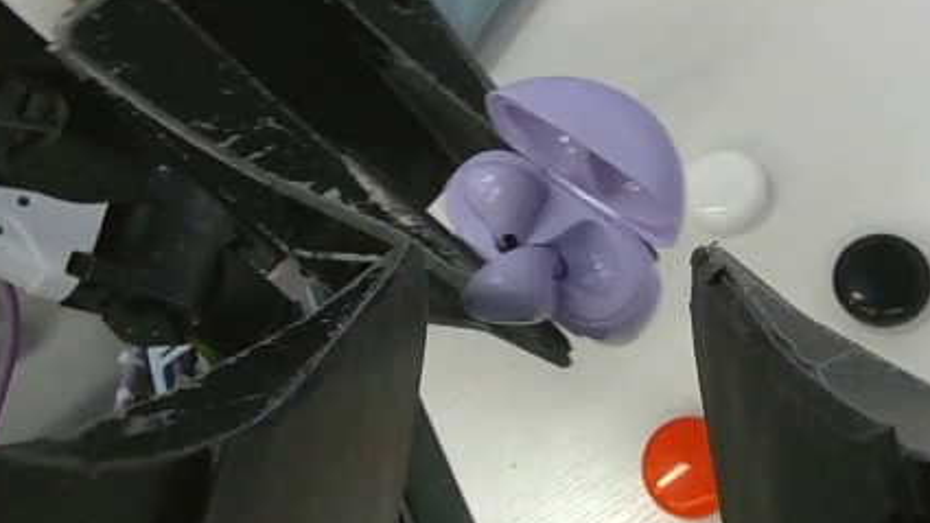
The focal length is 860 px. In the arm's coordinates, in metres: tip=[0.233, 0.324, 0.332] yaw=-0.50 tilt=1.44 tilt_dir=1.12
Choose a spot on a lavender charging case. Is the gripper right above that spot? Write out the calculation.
Lavender charging case: pixel (565, 213)
Going straight down, the gripper lands at: (574, 282)
Offset right in the picture ~ -0.001 m
Offset up in the picture ~ 0.013 m
Picture right, in the arm's axes = (cos(yaw), sin(yaw)) = (cos(-0.50), sin(-0.50)) = (0.878, -0.479)
Picture up, in the arm's axes = (-sin(yaw), cos(yaw)) = (0.479, 0.878)
Move = offset right * picture right + offset up * picture up = -0.001 * (0.878, -0.479) + 0.013 * (0.479, 0.878) = (0.005, 0.012) m
Goal = tip + move = (0.233, 0.324) + (0.005, 0.012) = (0.238, 0.336) m
Distance to move = sqrt(0.005**2 + 0.012**2) = 0.013 m
Lined up (within 0.02 m)? 0.013 < 0.02, so yes
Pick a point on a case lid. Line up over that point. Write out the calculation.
Case lid: pixel (580, 130)
Going straight down, the gripper lands at: (574, 282)
Offset right in the picture ~ 0.006 m
Offset up in the picture ~ 0.022 m
Picture right, in the arm's axes = (cos(yaw), sin(yaw)) = (cos(-0.50), sin(-0.50)) = (0.878, -0.479)
Picture up, in the arm's axes = (-sin(yaw), cos(yaw)) = (0.479, 0.878)
Move = offset right * picture right + offset up * picture up = 0.006 * (0.878, -0.479) + 0.022 * (0.479, 0.878) = (0.016, 0.016) m
Goal = tip + move = (0.233, 0.324) + (0.016, 0.016) = (0.249, 0.340) m
Distance to move = sqrt(0.016**2 + 0.016**2) = 0.023 m
Lined up to begin with (within 0.02 m)? 0.023 >= 0.02, so no
